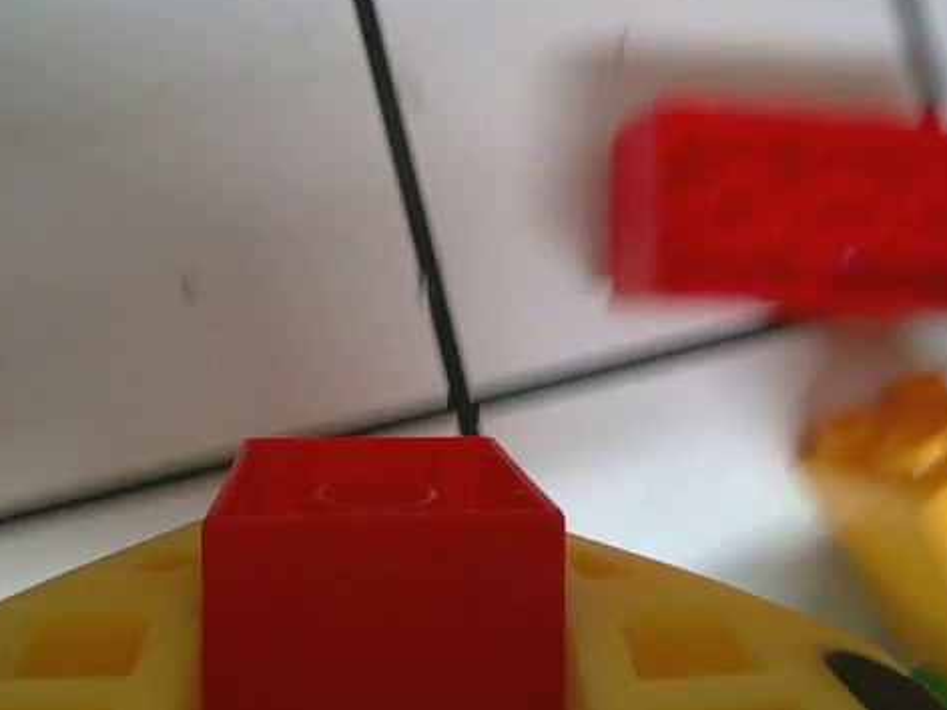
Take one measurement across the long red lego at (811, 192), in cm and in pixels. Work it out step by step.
True size ≈ 3.1 cm
Edges: (806, 314), (816, 107)
Size in the image = sqrt((816 - 806)^2 + (314 - 107)^2) = 207 px
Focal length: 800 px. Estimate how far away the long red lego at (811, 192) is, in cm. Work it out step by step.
Depth = focal length * true size / size in the image = 800 * 3.1 / 207 = 12.0 cm
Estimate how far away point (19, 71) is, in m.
0.138
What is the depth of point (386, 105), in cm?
14.1
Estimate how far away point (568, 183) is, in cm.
14.2
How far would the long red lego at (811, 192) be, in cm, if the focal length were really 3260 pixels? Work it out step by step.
Depth = focal length * true size / size in the image = 3260 * 3.1 / 207 = 48.8 cm
